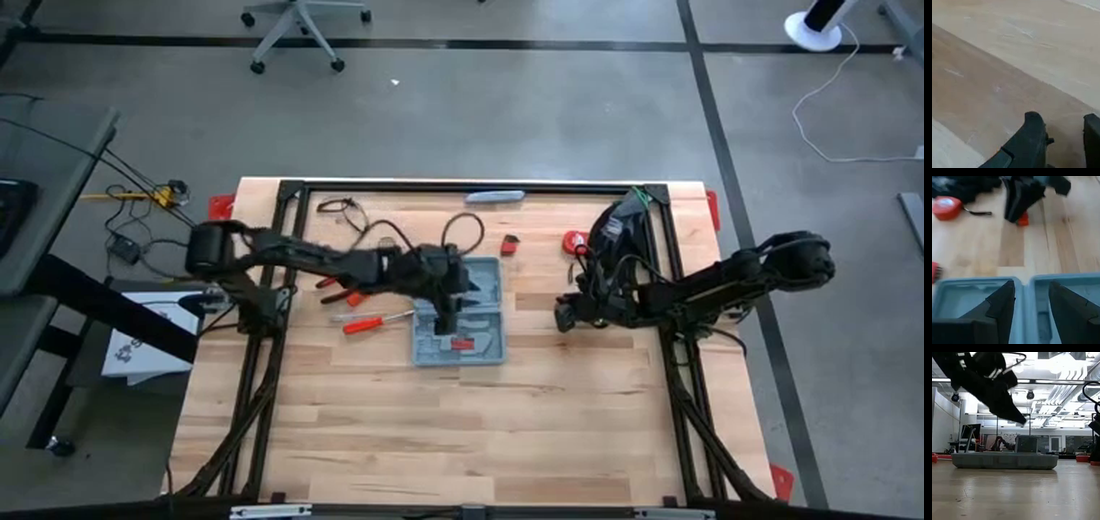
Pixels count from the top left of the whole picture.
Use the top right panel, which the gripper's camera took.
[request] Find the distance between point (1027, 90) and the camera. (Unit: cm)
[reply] About 12.4 centimetres.
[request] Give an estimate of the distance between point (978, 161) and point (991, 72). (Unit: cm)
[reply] About 4.3 centimetres.
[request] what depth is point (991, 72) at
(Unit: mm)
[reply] About 135 millimetres.
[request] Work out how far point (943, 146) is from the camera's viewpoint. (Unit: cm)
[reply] About 13.0 centimetres.
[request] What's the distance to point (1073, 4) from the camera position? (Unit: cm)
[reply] About 13.1 centimetres.
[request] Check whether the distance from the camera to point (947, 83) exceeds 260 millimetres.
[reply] No.
